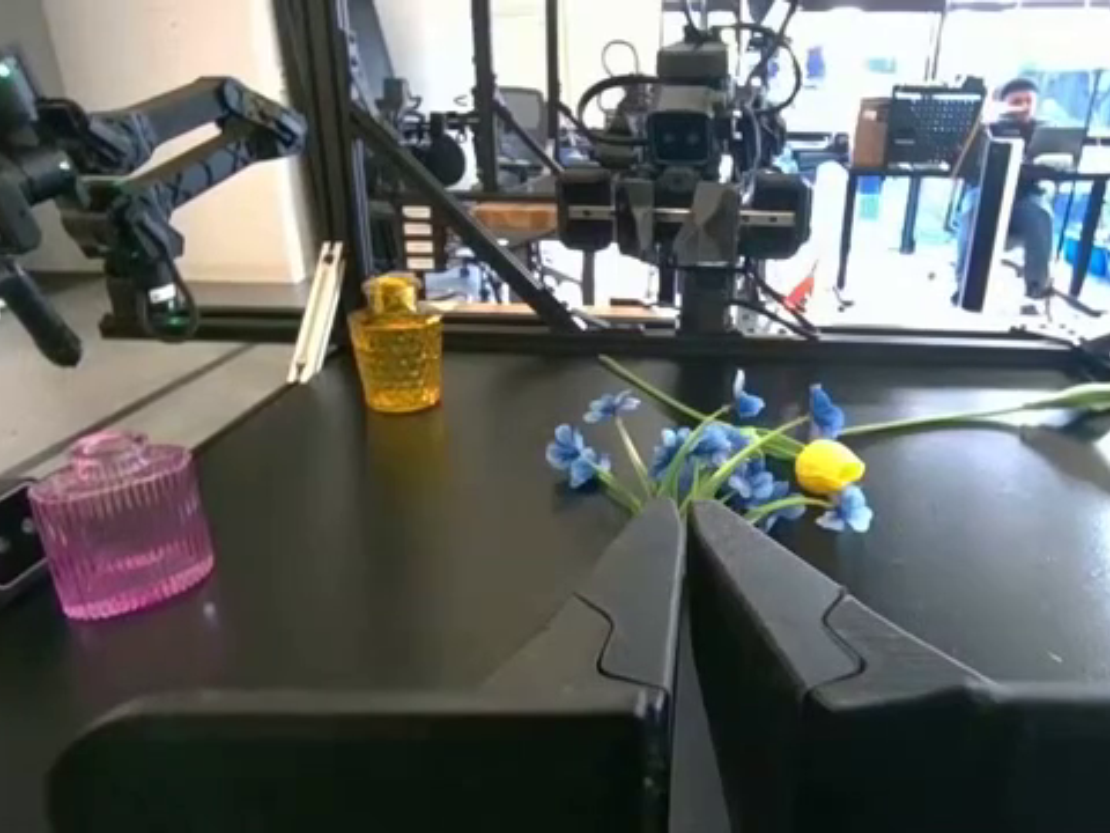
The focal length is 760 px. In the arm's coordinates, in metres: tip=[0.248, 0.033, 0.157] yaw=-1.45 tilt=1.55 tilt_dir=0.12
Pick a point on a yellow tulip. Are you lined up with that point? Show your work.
Yellow tulip: at (826, 463)
Spot straight below the gripper: below the image
Error right in the image ≈ 0.115 m
Error up in the image ≈ 0.323 m
Image right, in the arm's axes = (cos(yaw), sin(yaw)) = (cos(-1.45), sin(-1.45)) = (0.121, -0.993)
Image up, in the arm's axes = (-sin(yaw), cos(yaw)) = (0.993, 0.121)
Move = error right × image right + error up × image up = 0.115 × (0.121, -0.993) + 0.323 × (0.993, 0.121) = (0.335, -0.075) m
Target = tip + move = (0.248, 0.033) + (0.335, -0.075) = (0.583, -0.042) m
Length of the move = √(0.335² + (-0.075)²) = 0.343 m
Lined up (within 0.02 m)? 0.343 ≥ 0.02, so no
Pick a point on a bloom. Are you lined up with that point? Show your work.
Bloom: at (852, 512)
Spot straight below the gripper: below the image
Error right in the image ≈ 0.127 m
Error up in the image ≈ 0.302 m
Image right, in the arm's axes = (cos(yaw), sin(yaw)) = (cos(-1.45), sin(-1.45)) = (0.121, -0.993)
Image up, in the arm's axes = (-sin(yaw), cos(yaw)) = (0.993, 0.121)
Move = error right × image right + error up × image up = 0.127 × (0.121, -0.993) + 0.302 × (0.993, 0.121) = (0.315, -0.090) m
Target = tip + move = (0.248, 0.033) + (0.315, -0.090) = (0.563, -0.057) m
Length of the move = √(0.315² + (-0.090)²) = 0.328 m
Lined up (within 0.02 m)? 0.328 ≥ 0.02, so no
